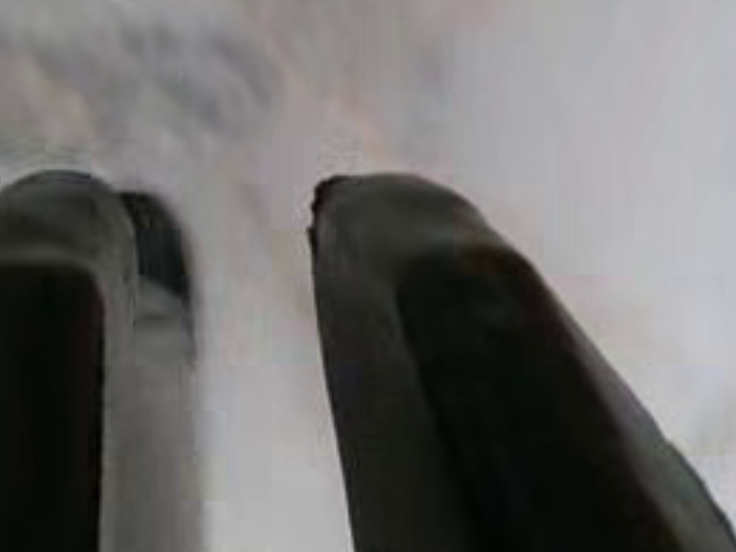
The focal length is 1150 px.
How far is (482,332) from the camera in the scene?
0.071 meters

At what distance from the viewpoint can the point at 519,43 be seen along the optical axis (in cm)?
65.2

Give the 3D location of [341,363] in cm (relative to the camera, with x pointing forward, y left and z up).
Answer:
(8.6, 0.2, -0.6)

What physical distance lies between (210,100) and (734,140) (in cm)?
29.4

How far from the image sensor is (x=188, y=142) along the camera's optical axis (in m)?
0.632

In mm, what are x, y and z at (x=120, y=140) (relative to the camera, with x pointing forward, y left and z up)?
(627, 139, 75)

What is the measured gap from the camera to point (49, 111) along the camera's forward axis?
621 mm

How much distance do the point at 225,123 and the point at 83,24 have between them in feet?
0.320

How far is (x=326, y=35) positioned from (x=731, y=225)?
0.822ft

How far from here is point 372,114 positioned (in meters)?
0.644

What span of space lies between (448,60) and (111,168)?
19.8 centimetres

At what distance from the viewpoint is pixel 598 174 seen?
0.666 meters

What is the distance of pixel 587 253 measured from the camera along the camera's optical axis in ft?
2.201

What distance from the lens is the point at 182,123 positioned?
0.631m

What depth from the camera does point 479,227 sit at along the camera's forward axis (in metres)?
0.084

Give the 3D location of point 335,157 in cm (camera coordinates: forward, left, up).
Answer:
(64.4, 1.9, 6.6)
